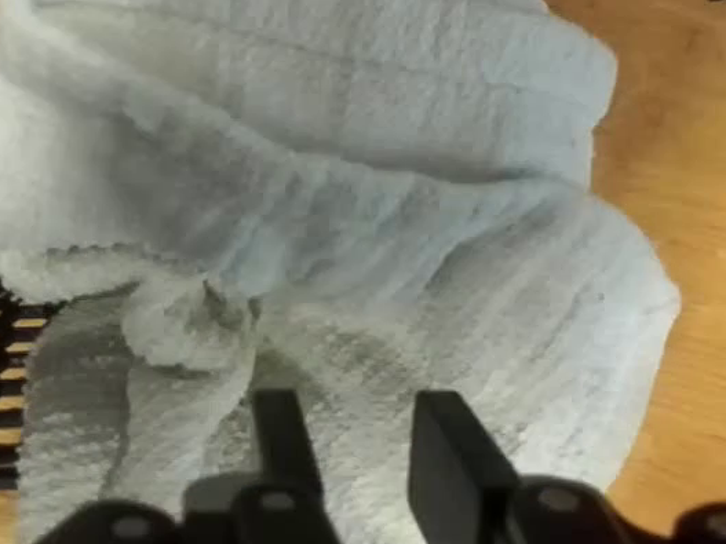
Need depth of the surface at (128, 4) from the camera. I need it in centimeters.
Depth: 17.0 cm.
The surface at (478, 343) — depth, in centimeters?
The camera is 19.3 cm from the surface at (478, 343).
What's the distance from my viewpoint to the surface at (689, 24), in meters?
Roughly 0.362 m from the viewpoint.
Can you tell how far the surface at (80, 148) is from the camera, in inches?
It's 6.7 in away.
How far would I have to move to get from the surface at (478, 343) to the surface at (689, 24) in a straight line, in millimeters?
Best guess: 210 mm.
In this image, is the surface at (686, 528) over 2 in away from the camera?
yes
